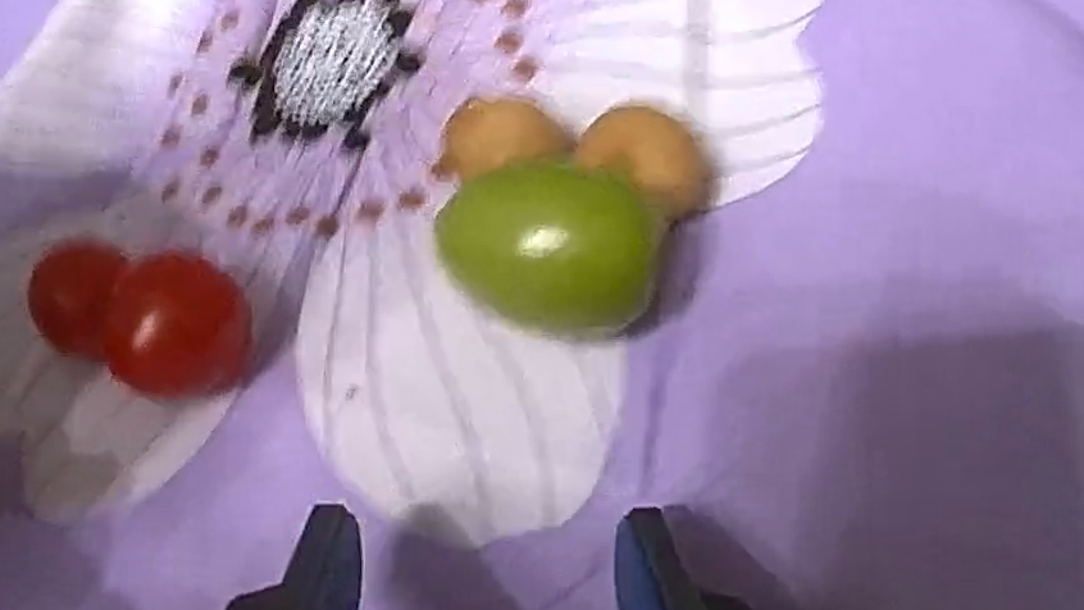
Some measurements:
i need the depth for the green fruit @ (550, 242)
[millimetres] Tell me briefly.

The green fruit @ (550, 242) sits 134mm from the camera.

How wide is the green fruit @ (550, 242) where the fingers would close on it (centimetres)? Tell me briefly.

Width-wise, the green fruit @ (550, 242) comes in at 3cm.

